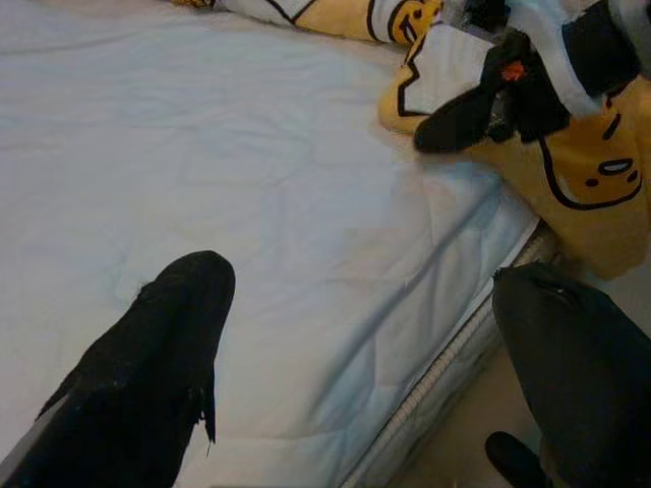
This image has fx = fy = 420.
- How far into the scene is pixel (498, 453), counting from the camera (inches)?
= 31.0
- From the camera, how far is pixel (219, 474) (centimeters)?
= 24.7
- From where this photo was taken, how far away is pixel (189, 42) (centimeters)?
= 49.2
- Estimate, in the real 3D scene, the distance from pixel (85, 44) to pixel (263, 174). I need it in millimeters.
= 353
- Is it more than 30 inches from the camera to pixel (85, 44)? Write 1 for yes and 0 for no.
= 0
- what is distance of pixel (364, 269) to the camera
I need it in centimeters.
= 30.5
